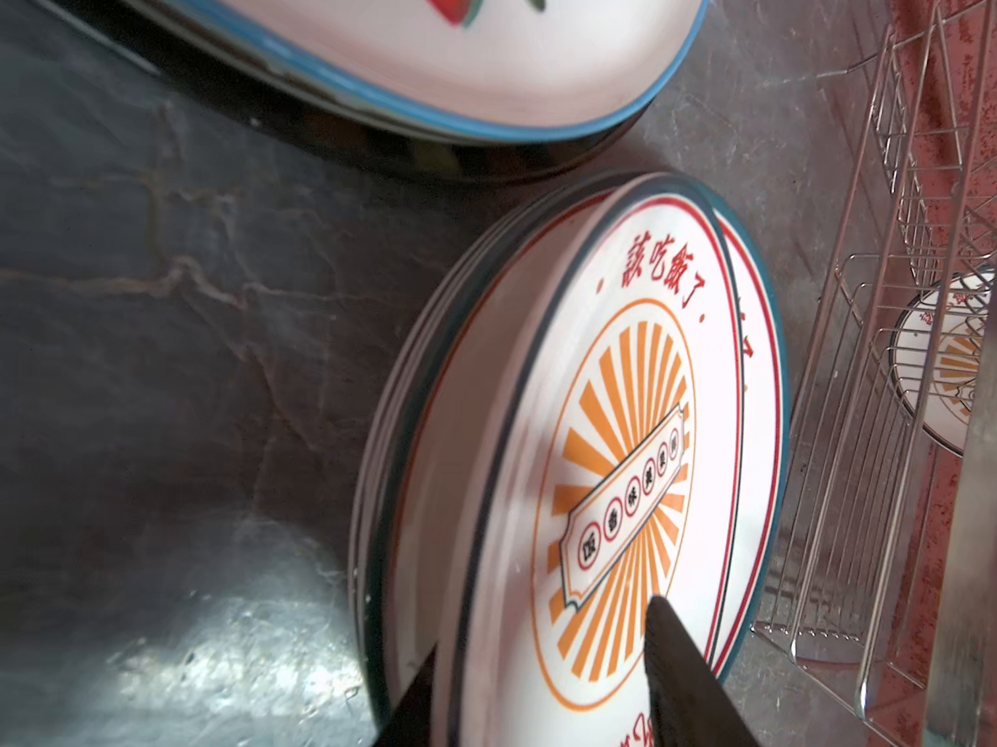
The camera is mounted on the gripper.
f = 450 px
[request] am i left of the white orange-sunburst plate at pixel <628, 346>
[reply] Yes
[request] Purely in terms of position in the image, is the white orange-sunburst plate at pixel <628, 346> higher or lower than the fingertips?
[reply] Higher
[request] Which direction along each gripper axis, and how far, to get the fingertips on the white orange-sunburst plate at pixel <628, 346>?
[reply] Right by 0.021 m; up by 0.033 m; forward by 0.062 m
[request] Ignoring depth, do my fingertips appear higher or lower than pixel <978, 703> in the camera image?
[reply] Higher
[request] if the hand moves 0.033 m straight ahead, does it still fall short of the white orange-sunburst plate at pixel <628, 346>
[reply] Yes
